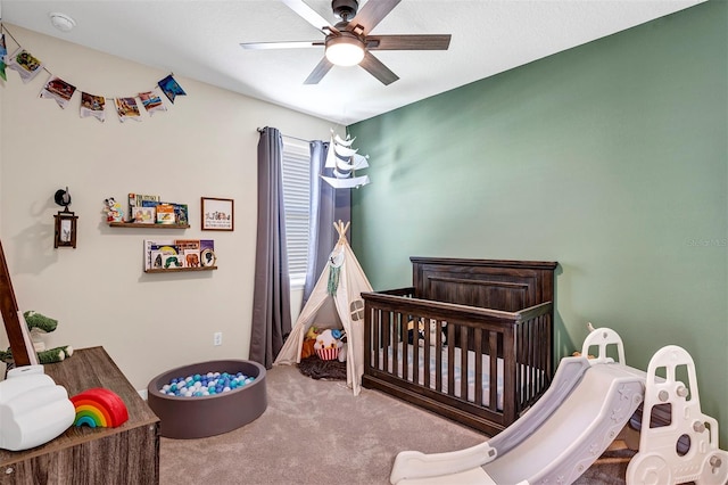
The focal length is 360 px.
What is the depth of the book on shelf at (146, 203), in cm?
269.6
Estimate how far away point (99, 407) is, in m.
1.174
